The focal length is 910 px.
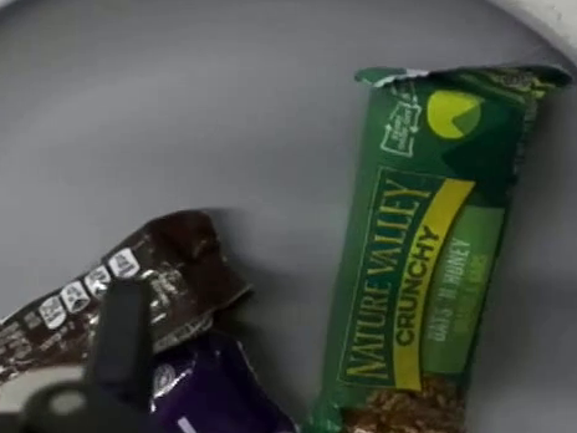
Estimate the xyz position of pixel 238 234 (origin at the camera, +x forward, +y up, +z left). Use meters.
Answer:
(0.270, -0.005, 0.015)

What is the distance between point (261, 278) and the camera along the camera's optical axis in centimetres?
27.6

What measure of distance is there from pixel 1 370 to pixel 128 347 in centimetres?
14.2

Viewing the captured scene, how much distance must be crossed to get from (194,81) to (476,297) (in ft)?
0.32

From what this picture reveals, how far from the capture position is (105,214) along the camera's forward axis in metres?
0.26

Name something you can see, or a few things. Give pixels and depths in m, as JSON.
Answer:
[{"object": "green bar", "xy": [423, 253], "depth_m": 0.248}, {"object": "round grey plate", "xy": [18, 118], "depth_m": 0.249}]

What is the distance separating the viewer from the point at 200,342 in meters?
0.26

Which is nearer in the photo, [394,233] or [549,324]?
[394,233]

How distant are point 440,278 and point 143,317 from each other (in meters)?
0.13

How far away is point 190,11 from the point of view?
0.24 m

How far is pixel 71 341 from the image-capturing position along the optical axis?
254mm

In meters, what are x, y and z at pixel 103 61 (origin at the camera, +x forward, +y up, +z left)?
(0.245, 0.042, 0.050)

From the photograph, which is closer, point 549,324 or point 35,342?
point 35,342

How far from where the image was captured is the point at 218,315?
26.1 centimetres

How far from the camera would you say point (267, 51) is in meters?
0.25

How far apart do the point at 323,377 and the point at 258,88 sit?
3.45 inches

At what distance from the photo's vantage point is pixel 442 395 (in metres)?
0.26
